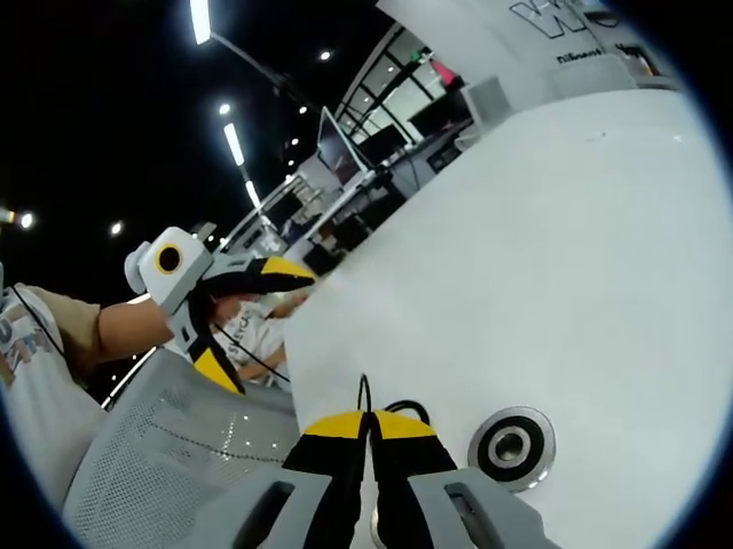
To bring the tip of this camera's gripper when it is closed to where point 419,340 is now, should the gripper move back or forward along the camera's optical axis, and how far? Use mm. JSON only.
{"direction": "forward", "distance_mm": 77}

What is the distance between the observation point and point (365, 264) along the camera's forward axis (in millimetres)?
447

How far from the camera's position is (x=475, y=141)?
122.4 cm

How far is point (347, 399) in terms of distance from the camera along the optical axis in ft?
0.667

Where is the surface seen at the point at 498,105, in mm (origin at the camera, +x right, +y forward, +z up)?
(854, 1078, 1222)

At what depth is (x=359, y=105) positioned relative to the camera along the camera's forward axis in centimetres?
322.2

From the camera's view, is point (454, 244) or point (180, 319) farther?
point (454, 244)

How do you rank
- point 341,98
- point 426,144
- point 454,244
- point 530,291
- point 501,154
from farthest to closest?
1. point 341,98
2. point 426,144
3. point 501,154
4. point 454,244
5. point 530,291

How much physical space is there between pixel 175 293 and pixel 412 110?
146.13 inches

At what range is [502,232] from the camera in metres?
0.230

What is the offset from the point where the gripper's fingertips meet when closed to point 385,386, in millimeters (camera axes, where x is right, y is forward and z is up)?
(9, 63, -17)

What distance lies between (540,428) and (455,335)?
10.7 centimetres

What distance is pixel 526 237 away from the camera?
19.7 cm

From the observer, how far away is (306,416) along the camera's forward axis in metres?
0.221

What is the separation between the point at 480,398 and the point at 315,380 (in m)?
0.194

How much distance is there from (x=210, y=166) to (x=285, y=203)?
1.261 meters

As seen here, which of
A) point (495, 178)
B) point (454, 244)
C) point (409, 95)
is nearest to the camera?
point (454, 244)

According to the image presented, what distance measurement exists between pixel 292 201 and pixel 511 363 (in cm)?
350.7

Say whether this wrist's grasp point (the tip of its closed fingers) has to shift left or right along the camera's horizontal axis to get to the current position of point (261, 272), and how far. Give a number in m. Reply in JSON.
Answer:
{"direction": "left", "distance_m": 0.094}

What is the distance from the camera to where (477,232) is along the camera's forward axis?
0.265 meters

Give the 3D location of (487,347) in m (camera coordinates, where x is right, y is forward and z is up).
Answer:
(0.081, 0.149, -0.039)

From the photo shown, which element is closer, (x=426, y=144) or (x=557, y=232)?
(x=557, y=232)

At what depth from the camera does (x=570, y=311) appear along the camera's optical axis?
116mm

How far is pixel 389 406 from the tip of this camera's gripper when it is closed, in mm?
48

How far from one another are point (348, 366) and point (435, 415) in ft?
0.404

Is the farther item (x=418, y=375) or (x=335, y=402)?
(x=335, y=402)

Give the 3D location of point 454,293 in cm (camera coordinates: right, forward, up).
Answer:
(7.9, 21.7, -0.3)
